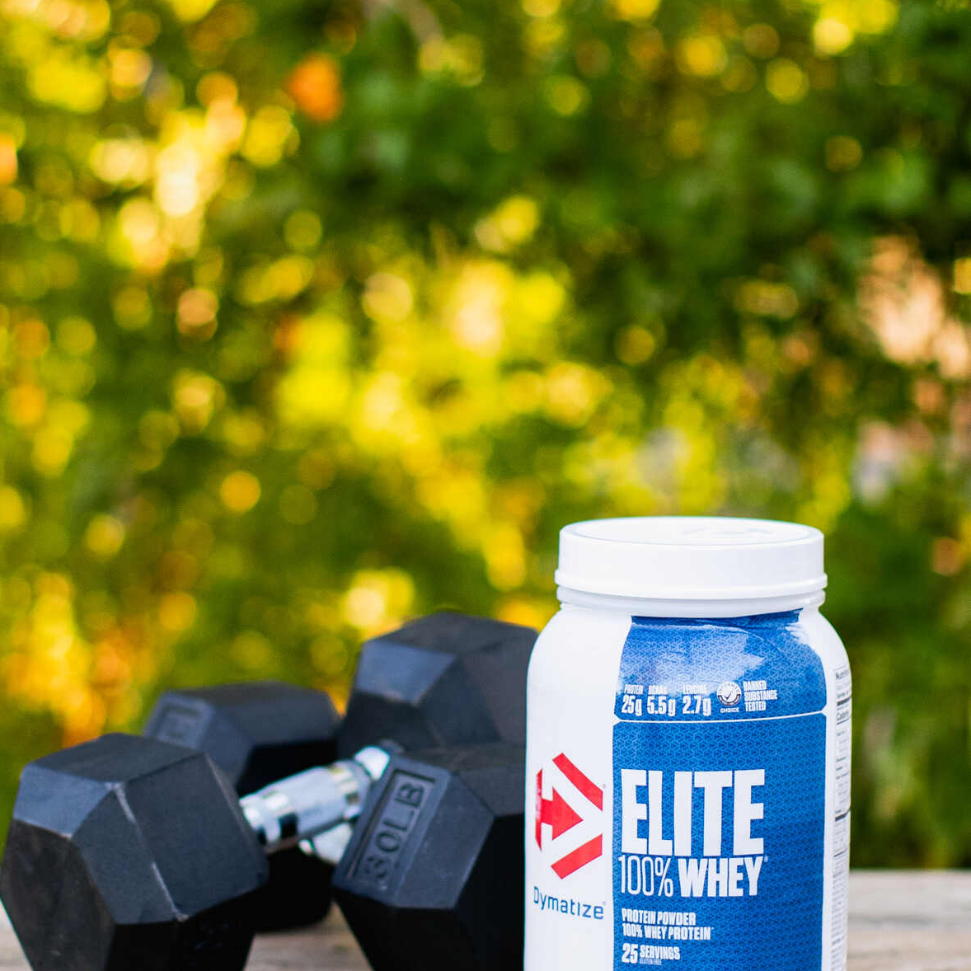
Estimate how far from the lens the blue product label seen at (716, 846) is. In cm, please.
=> Approx. 103.9 cm.
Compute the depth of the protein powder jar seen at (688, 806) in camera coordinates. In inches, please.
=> Approx. 40.8 in.
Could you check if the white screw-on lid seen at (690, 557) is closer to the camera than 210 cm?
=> Yes.
